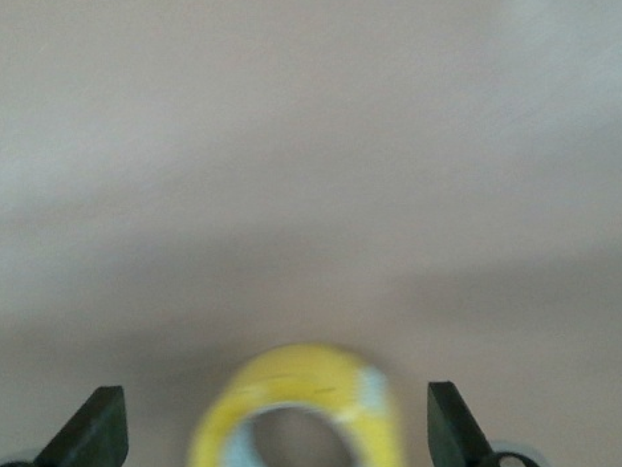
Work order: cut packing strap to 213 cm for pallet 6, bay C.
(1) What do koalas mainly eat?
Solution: Eucalyptus leaves
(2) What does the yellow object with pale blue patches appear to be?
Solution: Tape
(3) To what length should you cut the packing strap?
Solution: 213 cm
(4) Under 20 cm from the camera, the tape at [344, 377]? Answer in JSON.
Solution: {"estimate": false}
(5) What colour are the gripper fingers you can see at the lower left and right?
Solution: The gripper fingers are black.
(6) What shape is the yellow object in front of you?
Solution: Ring
(7) how far apart the tape at [344, 377] and the spot at pixel [35, 73]
In centimeters, please. Answer in JSON.
Solution: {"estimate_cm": 26.1}
